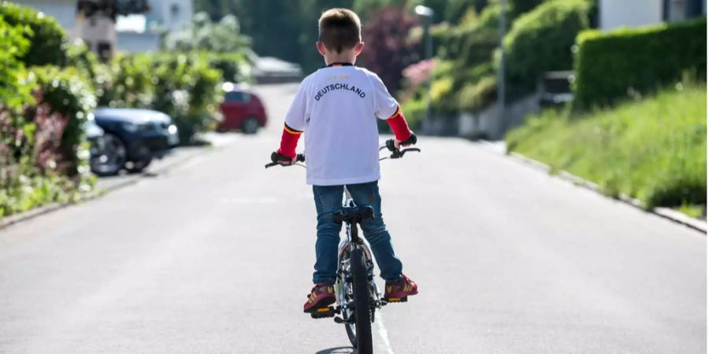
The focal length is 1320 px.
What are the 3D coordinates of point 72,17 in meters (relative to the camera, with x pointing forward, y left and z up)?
(42.62, 9.14, 5.16)

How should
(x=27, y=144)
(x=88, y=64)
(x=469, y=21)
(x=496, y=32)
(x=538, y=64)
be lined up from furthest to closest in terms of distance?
1. (x=469, y=21)
2. (x=496, y=32)
3. (x=538, y=64)
4. (x=88, y=64)
5. (x=27, y=144)

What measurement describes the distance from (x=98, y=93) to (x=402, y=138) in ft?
65.4

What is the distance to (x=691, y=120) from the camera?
69.4 feet

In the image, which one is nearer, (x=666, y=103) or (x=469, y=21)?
(x=666, y=103)

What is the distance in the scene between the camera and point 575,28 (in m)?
45.6

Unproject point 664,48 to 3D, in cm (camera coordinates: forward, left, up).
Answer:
(2998, -705, 293)

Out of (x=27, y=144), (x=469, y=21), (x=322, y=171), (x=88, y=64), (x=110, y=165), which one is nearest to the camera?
(x=322, y=171)

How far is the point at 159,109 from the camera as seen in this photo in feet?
110

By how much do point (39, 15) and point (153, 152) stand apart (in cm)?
312

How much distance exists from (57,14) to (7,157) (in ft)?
88.2

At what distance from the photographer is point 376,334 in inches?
305

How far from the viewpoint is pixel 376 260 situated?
6867mm

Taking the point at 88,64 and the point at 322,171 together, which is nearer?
the point at 322,171

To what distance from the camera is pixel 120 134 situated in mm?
22500

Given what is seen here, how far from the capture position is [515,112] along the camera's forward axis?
154 feet

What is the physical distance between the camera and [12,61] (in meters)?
14.3

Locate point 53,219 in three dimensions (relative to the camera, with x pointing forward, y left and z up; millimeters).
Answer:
(15297, 3489, -489)

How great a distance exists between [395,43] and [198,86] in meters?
40.5

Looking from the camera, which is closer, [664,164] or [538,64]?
[664,164]

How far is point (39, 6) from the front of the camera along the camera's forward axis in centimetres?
4162

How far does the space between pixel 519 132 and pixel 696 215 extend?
66.3ft

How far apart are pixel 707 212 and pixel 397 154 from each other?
7513 millimetres
